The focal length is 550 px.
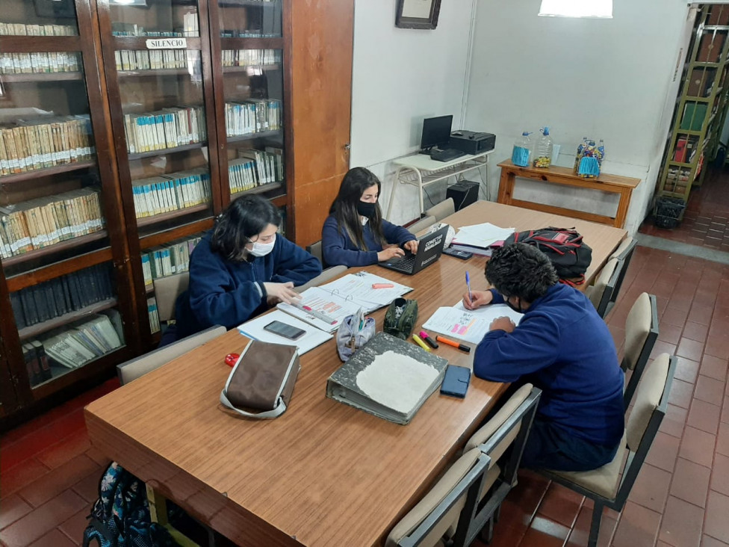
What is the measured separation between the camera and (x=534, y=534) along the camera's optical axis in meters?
2.13

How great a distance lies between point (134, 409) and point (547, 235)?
1971 millimetres

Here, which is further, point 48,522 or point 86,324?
point 86,324

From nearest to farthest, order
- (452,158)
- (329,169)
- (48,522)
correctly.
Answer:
1. (48,522)
2. (329,169)
3. (452,158)

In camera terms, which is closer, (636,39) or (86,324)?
(86,324)

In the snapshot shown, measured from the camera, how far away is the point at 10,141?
92.5 inches

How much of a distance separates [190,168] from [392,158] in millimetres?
2176

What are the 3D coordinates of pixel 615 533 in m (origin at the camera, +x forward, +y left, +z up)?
(2.14, -0.99, -1.02)

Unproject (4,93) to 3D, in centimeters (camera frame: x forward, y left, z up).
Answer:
(235, 155, 78)

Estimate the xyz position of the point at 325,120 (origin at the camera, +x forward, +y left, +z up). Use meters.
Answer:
(4.04, 0.29, 1.13)

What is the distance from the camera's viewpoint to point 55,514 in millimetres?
2143

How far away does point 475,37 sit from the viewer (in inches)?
222

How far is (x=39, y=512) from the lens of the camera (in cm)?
215

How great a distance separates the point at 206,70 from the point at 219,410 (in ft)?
7.02

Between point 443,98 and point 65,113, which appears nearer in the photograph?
point 65,113

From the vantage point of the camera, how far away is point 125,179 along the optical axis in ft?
8.95

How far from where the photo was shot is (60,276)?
2.69m

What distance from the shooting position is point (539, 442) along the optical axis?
6.15 ft

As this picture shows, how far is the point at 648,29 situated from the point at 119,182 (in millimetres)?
4535

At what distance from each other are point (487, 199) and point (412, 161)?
1.49 m

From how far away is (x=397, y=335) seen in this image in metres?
2.00

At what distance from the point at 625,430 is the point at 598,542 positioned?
558 mm

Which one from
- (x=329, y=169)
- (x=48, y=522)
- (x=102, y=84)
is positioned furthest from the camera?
(x=329, y=169)
